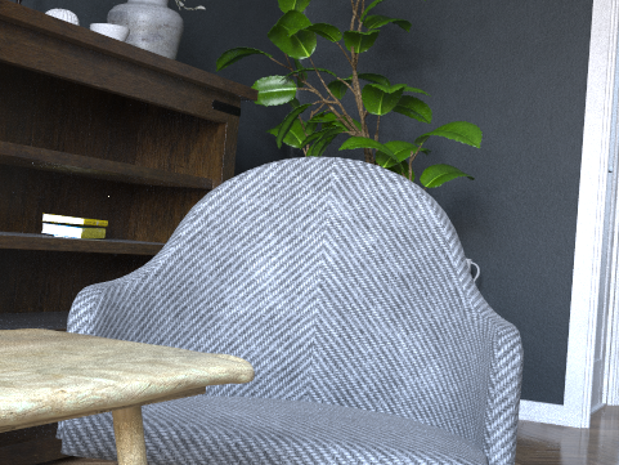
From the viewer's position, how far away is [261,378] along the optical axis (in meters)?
1.87

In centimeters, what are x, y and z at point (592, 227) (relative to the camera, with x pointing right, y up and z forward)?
(118, 2, 474)

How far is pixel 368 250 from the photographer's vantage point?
1.87 metres

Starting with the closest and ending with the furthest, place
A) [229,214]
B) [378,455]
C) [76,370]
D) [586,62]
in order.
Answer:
[76,370]
[378,455]
[229,214]
[586,62]

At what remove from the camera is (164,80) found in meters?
3.44

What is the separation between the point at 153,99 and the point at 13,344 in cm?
239

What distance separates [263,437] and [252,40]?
356 cm

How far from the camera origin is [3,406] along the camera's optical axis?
0.76 m

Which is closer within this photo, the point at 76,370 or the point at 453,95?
the point at 76,370

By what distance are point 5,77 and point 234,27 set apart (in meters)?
1.56

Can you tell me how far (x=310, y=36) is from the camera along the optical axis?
402cm

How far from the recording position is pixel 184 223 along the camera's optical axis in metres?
1.84

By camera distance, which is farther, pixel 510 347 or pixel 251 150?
pixel 251 150

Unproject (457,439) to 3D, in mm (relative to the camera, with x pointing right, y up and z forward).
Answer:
(205, -286, 1595)

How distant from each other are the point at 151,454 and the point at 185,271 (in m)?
0.37

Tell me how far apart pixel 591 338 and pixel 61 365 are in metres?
4.05

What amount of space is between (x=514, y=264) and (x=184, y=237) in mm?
3265

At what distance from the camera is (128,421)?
1.02 metres

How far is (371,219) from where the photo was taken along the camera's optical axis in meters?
1.88

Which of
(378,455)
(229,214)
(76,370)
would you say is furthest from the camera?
(229,214)

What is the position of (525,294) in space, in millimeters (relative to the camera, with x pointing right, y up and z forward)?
(922, -262, 4880)

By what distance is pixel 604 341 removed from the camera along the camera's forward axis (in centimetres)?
549
